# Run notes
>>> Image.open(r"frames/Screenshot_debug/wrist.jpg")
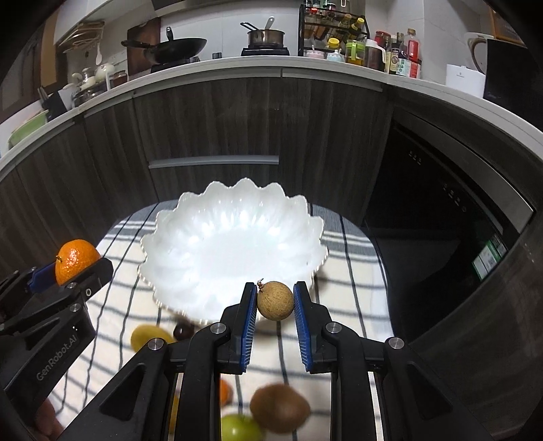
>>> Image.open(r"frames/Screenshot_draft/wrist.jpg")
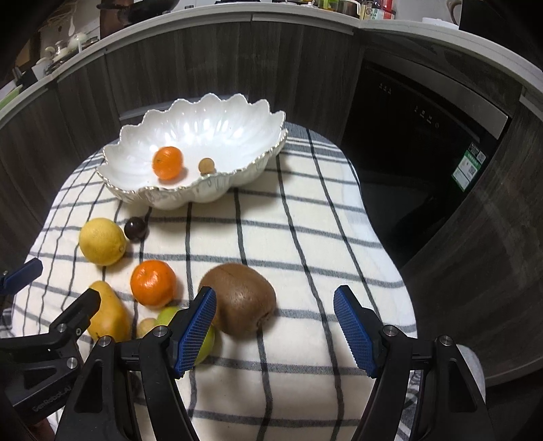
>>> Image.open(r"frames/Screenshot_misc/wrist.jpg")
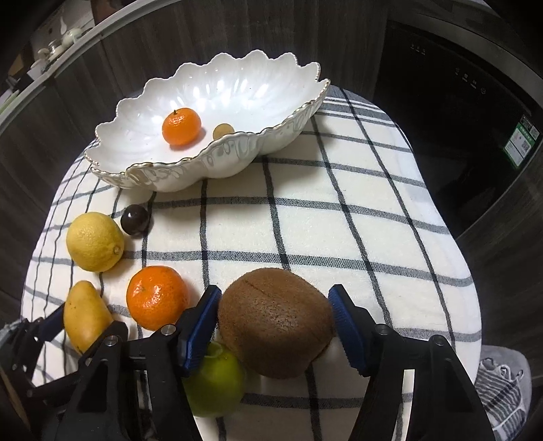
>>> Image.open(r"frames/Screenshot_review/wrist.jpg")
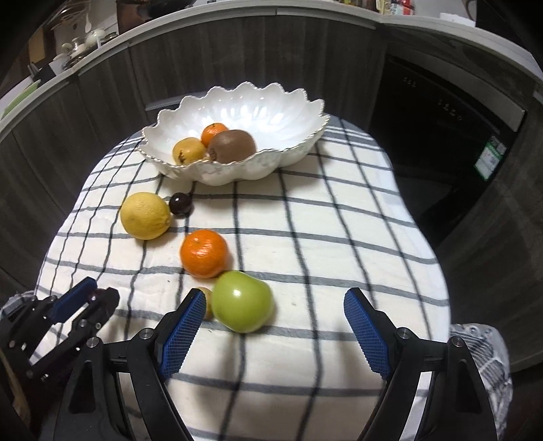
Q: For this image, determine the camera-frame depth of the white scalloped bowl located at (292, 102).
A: 12.8 inches
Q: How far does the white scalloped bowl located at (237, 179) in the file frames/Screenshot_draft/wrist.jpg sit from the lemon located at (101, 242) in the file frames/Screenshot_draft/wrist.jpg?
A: 6.4 inches
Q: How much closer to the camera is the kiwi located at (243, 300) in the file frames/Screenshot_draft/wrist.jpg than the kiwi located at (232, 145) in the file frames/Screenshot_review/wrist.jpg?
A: 3.6 inches
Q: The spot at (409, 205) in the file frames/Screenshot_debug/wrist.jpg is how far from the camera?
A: 21.2 inches
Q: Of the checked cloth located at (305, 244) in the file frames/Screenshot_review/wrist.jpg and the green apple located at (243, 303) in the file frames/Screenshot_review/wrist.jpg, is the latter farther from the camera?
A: no
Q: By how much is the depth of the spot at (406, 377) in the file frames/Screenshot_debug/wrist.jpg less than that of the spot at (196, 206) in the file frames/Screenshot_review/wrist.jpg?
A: 8.1 inches
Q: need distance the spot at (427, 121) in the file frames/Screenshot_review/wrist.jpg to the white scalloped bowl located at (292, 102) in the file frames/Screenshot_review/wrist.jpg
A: 15.0 inches
